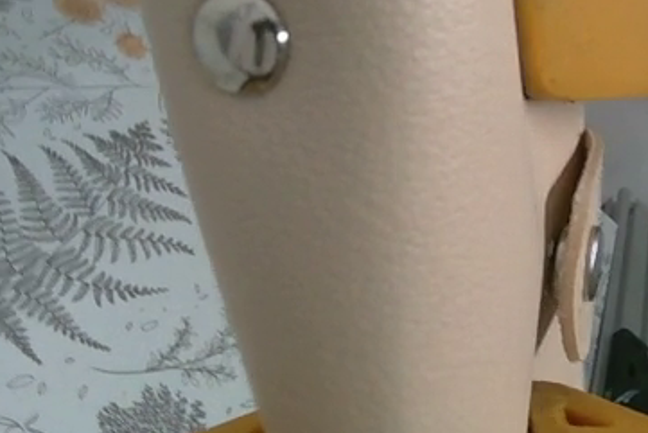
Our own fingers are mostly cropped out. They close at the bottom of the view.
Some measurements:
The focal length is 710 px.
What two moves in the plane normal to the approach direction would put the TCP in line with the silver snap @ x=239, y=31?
Needs 1.4cm left and 5.9cm up to point at the silver snap @ x=239, y=31.

